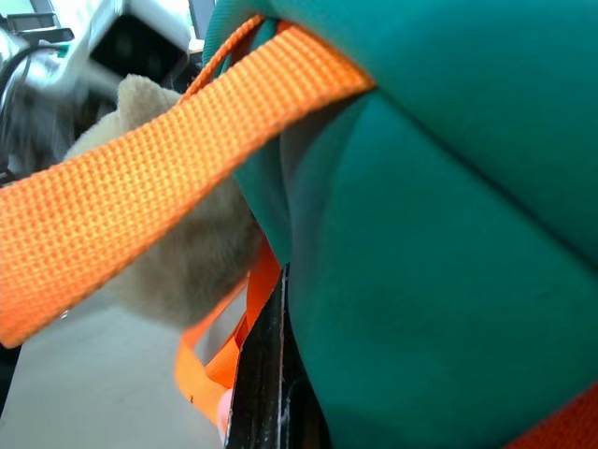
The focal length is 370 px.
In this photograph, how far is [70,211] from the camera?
0.05m

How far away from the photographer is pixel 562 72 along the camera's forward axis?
0.122 feet

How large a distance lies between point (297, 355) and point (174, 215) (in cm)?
3.2

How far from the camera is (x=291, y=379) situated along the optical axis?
0.06 meters

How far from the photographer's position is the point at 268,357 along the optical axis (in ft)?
0.21

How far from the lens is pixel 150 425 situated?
0.26 meters

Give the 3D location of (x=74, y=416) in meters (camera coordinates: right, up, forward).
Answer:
(-0.169, -0.148, 0.279)

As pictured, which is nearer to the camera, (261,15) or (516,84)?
(516,84)

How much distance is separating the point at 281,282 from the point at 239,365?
0.060 ft

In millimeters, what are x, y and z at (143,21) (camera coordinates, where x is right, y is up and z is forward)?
(-70, 94, 170)

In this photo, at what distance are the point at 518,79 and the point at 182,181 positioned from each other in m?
0.04

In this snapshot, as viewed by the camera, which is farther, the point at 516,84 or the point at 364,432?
the point at 364,432

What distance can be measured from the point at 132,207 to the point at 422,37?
0.04 m

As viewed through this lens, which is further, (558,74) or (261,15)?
(261,15)

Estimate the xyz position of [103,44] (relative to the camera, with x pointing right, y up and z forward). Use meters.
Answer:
(-0.091, 0.086, 0.174)

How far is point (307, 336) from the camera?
0.206 ft

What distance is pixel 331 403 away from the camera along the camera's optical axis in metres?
0.06

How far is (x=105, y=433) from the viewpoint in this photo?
0.860 feet

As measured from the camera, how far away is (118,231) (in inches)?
1.96
